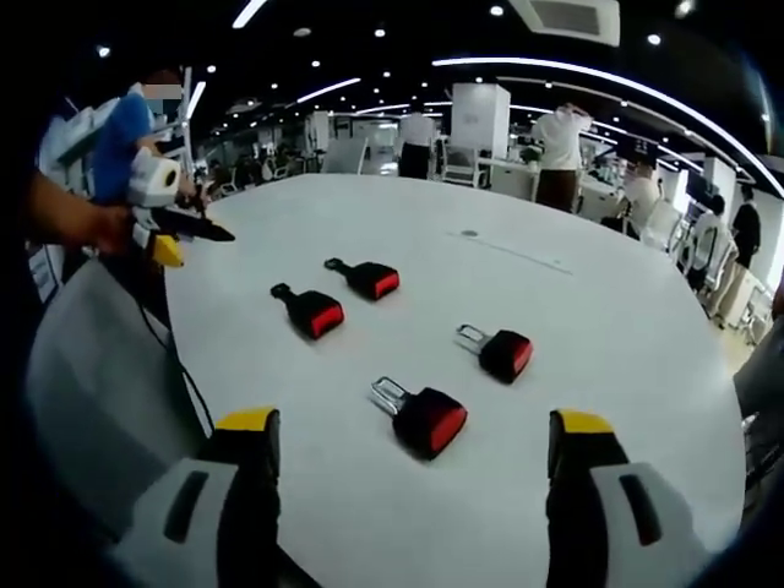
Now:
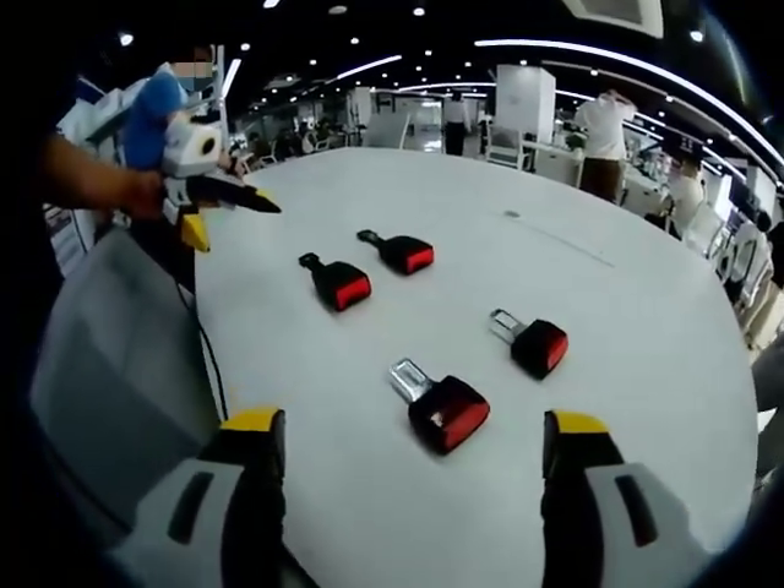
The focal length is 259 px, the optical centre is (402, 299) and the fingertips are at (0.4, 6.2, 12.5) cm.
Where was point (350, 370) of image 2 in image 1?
[332, 392]
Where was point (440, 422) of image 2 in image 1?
[424, 429]
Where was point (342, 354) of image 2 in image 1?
[322, 378]
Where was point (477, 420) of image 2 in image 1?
[457, 425]
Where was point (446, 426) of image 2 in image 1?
[430, 433]
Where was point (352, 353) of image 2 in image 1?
[332, 376]
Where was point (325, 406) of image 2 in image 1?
[312, 426]
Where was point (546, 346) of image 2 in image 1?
[512, 353]
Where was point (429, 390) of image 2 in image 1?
[409, 402]
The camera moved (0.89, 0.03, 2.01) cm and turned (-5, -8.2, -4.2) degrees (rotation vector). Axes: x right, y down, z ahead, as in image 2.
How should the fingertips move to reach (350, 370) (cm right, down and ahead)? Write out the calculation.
Same point in image 1: (332, 392)
Lens distortion: too large to triangulate
Depth: about 23.3 cm
Right of the camera: about -4.8 cm
Down from the camera: about 6.7 cm
From the fingertips = (right, down, depth) - fingertips = (-4.8, 6.7, 23.3) - (0.4, 6.2, 12.5) = (-5.2, 0.5, 10.8) cm
Would closing now pinch that exact spot? no
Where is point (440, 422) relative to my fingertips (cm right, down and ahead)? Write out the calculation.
Same point in image 1: (424, 429)
Lens distortion: too large to triangulate
Depth: about 16.5 cm
Right of the camera: about 2.6 cm
Down from the camera: about 8.6 cm
From the fingertips = (right, down, depth) - fingertips = (2.6, 8.6, 16.5) - (0.4, 6.2, 12.5) = (2.2, 2.4, 4.0) cm
Would closing now pinch that exact spot? no
